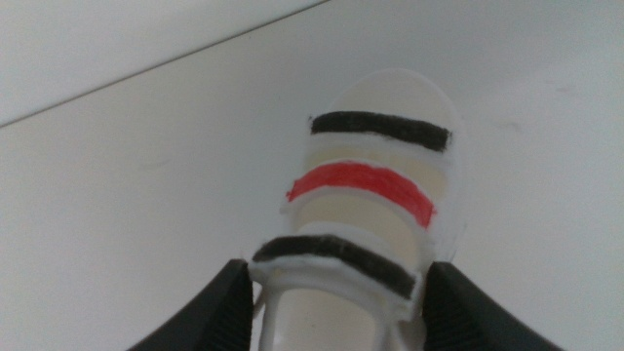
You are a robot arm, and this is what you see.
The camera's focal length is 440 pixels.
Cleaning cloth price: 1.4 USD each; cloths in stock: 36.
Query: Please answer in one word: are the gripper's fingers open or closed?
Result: Open
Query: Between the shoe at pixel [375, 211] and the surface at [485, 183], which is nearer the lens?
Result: the shoe at pixel [375, 211]
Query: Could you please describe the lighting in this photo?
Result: Rather dim and greyish
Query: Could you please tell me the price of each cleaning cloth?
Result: Each cleaning cloth costs 1.4 USD.
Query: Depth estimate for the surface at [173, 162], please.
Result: ~0.203 m
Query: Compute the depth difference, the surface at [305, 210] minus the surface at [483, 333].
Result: ~0.026 m
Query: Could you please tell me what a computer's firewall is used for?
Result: Blocking unwanted network traffic
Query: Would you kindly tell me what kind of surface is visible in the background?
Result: It is a plain, pale grey surface.
